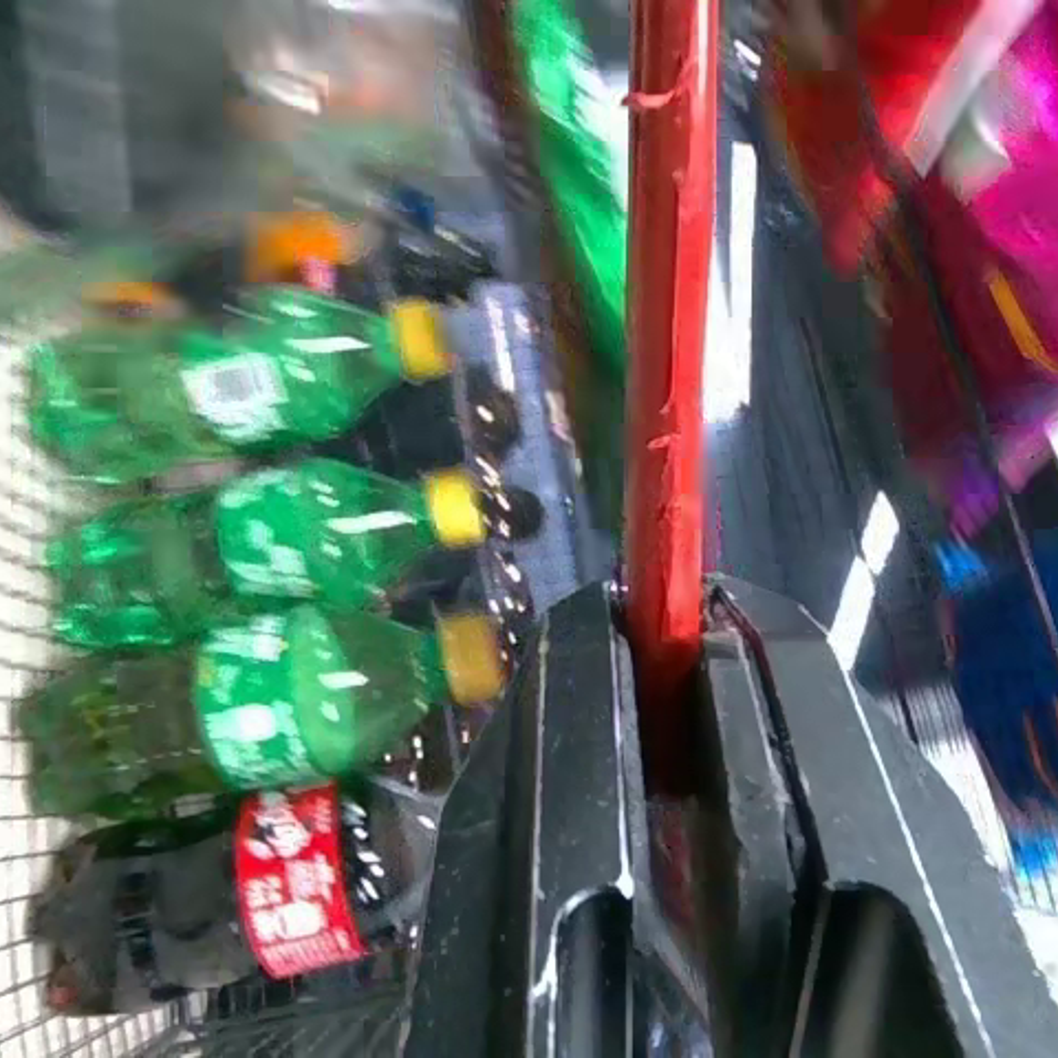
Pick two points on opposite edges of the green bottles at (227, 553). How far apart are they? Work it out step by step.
Actual span ≈ 15.2 cm
Edges: (59, 585), (481, 506)
Span in pixels = √((481 − 59)² + (585 − 506)²) = 429 px
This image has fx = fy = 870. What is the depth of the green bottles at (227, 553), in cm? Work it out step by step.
Distance = focal length × actual span ÷ span in pixels = 870 × 15.2 ÷ 429 = 30.8 cm
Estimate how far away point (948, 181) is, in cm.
26.2
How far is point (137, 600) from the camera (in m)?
0.300
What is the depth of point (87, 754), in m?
0.265
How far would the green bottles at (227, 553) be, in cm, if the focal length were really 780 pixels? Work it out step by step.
Distance = focal length × actual span ÷ span in pixels = 780 × 15.2 ÷ 429 = 27.6 cm
